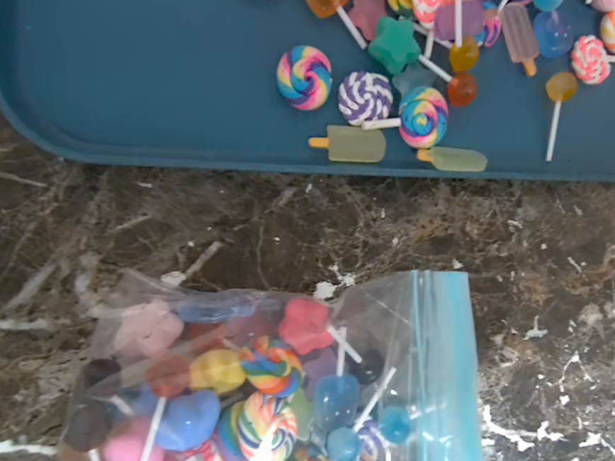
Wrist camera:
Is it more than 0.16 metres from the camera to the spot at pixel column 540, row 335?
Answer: Yes.
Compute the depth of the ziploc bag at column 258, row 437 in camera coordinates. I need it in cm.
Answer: 18 centimetres.
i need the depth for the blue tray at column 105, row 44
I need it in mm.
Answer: 205 millimetres.
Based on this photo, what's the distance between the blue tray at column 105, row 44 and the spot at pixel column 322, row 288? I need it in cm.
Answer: 13 centimetres.
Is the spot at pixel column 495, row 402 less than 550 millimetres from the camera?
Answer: Yes.
